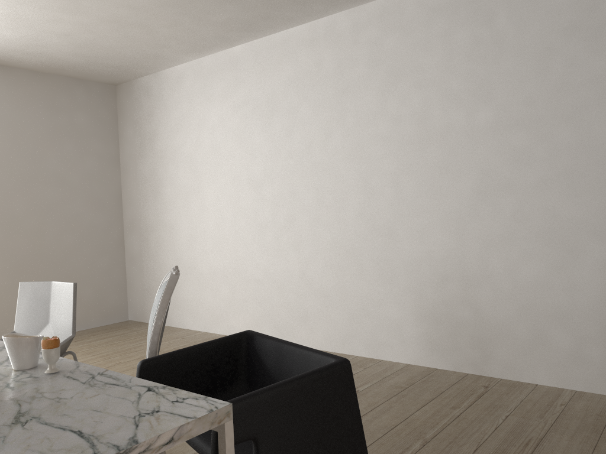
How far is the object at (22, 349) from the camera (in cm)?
161.0
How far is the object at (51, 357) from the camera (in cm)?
151.7
